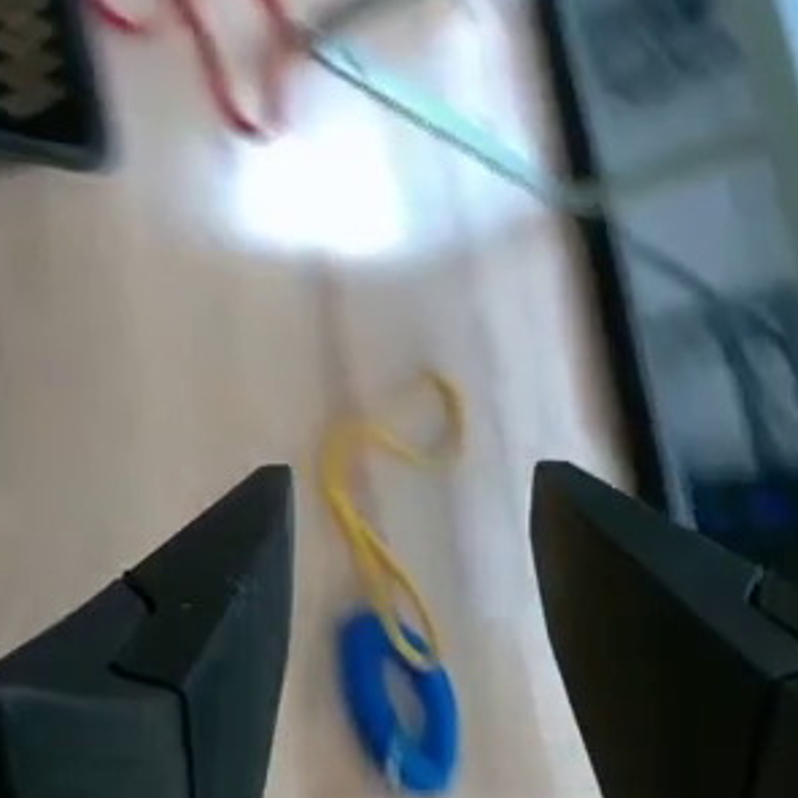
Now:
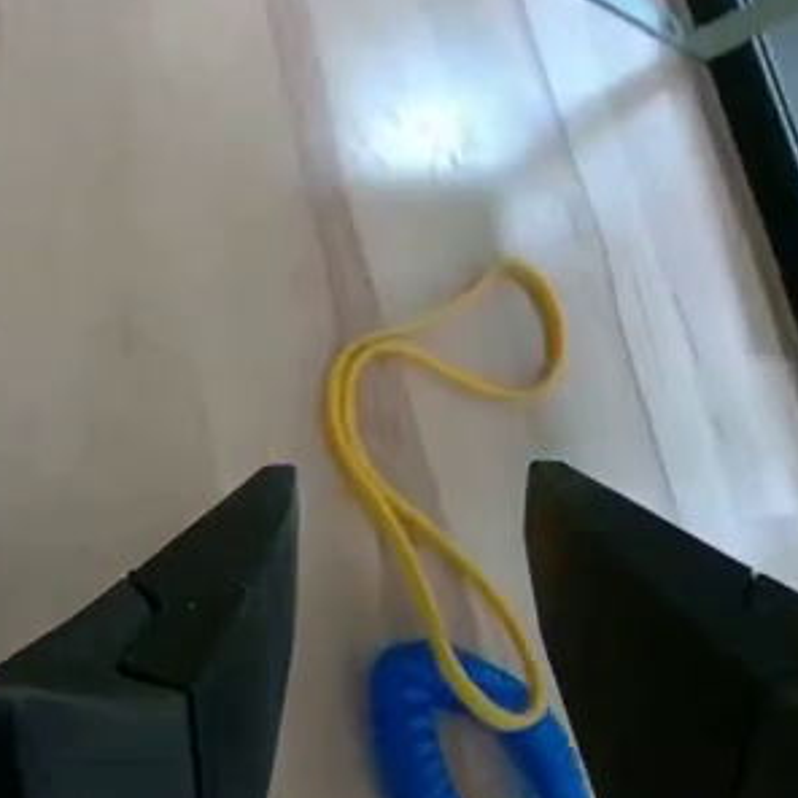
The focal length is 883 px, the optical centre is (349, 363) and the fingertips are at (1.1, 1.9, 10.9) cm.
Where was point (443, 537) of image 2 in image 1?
[386, 552]
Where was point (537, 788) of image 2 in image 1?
[433, 709]
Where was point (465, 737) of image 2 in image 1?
[396, 674]
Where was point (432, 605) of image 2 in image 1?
[382, 592]
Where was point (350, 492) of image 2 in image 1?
[335, 519]
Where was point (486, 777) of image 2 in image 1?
[407, 699]
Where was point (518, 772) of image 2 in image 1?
[422, 699]
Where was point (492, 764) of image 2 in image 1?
[409, 691]
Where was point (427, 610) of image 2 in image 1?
[379, 595]
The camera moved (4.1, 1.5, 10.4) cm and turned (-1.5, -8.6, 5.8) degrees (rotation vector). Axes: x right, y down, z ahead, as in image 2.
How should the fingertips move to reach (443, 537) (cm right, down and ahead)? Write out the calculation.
In image 1: (386, 552)
Lens distortion: small
With the camera's turn undone = (386, 552) rotated by (1.5, 8.6, -5.8) degrees = (538, 520)
Shift in x = 538 - 443 = 95 px
Pixels from centre = 538 - 349 = 189 px
Depth = (focal length · move right - pixels from centre · move ahead) / shift = (883 · 4.1 - 189 · 10.4) / 95 = (3620.3 - 1965.6) / 95 = 1654.7 / 95 = 17.4 cm
Right of the camera = (x - centre x) · depth / focal length = (443 - 349) · 17.4 / 883 = 1.9 cm
Down from the camera = (y - centre y) · depth / focal length = (537 - 363) · 17.4 / 883 = 3.4 cm
From the fingertips = (right, down, depth) - fingertips = (1.9, 3.4, 17.4) - (1.1, 1.9, 10.9) = (0.8, 1.5, 6.5) cm
Would the fingertips close on that exact spot? no
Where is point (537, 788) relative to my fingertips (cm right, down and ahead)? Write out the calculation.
In image 1: (433, 709)
Lens distortion: small
With the camera's turn undone = (433, 709) rotated by (1.5, 8.6, -5.8) degrees = (602, 675)
Shift in y = 675 - 788 = -113 px
Pixels from centre = 675 - 363 = 312 px
Depth = (focal length · move down - pixels from centre · move ahead) / shift = (883 · 1.5 - 312 · 10.4) / (-113) = (1324.5 - 3244.8) / (-113) = -1920.3 / (-113) = 17.0 cm
Right of the camera = (x - centre x) · depth / focal length = (537 - 349) · 17.0 / 883 = 3.6 cm
Down from the camera = (y - centre y) · depth / focal length = (788 - 363) · 17.0 / 883 = 8.2 cm
From the fingertips = (right, down, depth) - fingertips = (3.6, 8.2, 17.0) - (1.1, 1.9, 10.9) = (2.5, 6.3, 6.1) cm
Would the fingertips close on that exact spot? no
